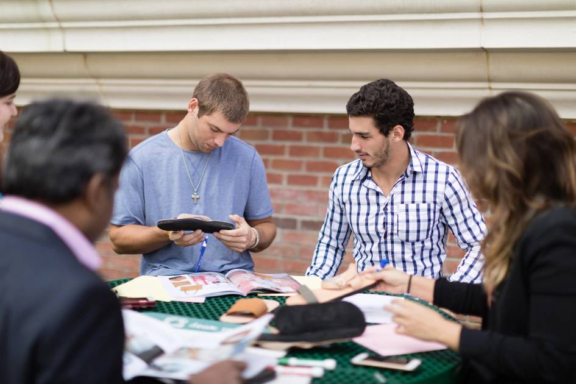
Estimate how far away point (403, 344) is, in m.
1.702
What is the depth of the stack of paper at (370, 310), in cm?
189.3
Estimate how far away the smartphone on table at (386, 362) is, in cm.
155.8
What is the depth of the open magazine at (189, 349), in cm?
148.3
